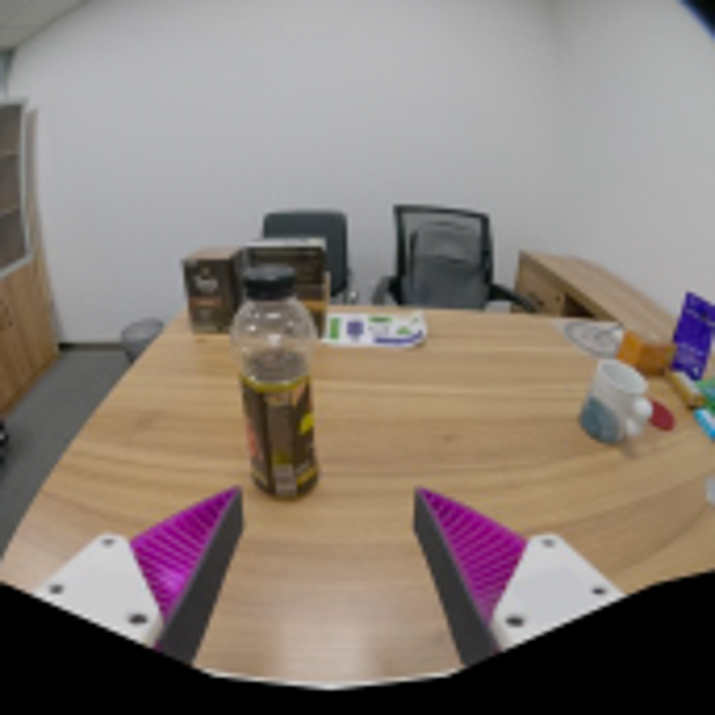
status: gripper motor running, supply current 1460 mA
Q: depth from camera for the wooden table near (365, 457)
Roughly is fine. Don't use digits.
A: Forty-one centimetres
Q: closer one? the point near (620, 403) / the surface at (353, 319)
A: The point near (620, 403)
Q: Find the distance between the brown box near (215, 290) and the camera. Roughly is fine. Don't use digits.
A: Sixty-two centimetres
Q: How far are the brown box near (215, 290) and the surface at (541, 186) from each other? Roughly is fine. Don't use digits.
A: One hundred seventy-five centimetres
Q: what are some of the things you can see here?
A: a bottle, a mug, boxes, chairs, a table
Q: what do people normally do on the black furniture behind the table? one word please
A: sit
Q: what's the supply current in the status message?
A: 1460 mA
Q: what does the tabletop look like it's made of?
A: it looks like it's made of light wood or a wood-look laminate.
